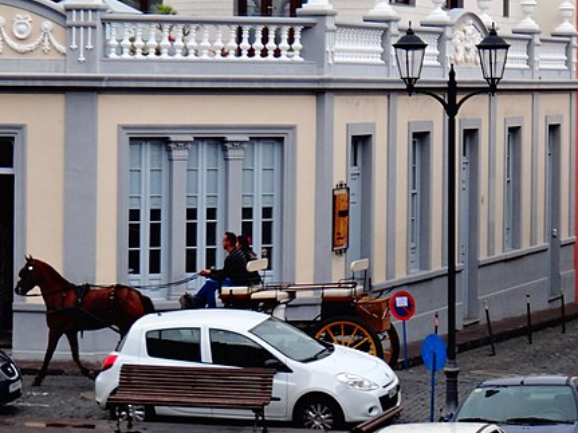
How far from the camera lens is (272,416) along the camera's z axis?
23.3m

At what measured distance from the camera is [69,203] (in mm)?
28477

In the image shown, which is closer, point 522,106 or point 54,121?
point 54,121

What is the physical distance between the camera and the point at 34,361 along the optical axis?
2845cm

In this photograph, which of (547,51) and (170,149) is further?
(547,51)

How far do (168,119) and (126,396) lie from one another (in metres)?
7.14

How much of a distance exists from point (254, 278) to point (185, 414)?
184 inches

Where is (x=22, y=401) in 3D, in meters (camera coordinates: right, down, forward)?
(-3.65, 2.53, 25.40)

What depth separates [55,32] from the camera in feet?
93.7

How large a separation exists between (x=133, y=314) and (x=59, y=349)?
111 inches

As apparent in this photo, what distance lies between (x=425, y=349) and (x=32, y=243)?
803 cm

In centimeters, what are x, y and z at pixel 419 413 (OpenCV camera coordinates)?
(175, 265, 2489)

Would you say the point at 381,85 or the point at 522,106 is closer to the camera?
the point at 381,85

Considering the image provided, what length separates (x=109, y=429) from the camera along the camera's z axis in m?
22.9

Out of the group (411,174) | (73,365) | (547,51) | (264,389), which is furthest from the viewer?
(547,51)

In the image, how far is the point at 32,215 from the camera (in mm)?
28624

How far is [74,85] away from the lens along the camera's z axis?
1116 inches

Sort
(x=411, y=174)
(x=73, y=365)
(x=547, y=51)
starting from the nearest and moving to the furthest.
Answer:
(x=73, y=365)
(x=411, y=174)
(x=547, y=51)

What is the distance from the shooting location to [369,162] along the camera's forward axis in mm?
31315

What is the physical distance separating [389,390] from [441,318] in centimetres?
1080

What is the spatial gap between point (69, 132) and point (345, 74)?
471 centimetres

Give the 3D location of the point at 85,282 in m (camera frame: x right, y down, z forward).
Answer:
(-3.13, 1.01, 28.46)

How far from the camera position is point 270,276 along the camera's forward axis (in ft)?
97.6
